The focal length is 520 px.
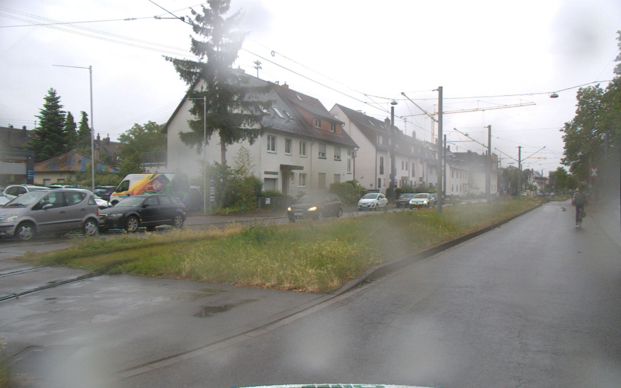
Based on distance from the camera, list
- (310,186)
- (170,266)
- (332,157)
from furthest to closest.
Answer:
(332,157)
(310,186)
(170,266)

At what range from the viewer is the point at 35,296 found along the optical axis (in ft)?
23.6

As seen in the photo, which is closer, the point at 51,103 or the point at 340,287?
the point at 340,287

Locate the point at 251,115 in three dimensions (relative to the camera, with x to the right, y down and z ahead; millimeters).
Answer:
(-4567, -5139, 37216)

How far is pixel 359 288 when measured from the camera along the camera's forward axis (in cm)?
802

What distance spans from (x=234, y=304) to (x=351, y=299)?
2.33 meters

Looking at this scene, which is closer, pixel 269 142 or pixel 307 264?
pixel 307 264

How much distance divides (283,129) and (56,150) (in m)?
31.9

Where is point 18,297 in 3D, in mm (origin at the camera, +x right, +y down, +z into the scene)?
(-4171, 1431, 7328)

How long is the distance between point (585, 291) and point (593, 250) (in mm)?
7108

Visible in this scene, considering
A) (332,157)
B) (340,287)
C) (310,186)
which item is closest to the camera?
(340,287)

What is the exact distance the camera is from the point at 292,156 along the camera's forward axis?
47.5 metres

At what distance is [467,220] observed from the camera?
21.6 m

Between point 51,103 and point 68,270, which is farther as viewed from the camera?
point 51,103

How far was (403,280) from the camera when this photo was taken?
871 cm

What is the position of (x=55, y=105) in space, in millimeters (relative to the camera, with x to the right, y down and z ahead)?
(-30780, -9635, 61832)

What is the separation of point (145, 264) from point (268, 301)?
2.71 meters

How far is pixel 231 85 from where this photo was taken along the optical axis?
37.4 meters

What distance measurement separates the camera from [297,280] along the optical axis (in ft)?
26.5

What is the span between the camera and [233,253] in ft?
30.2

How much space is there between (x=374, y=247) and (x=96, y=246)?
6.48 metres

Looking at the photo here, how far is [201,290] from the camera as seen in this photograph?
28.5 ft

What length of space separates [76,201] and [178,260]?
10.6 meters
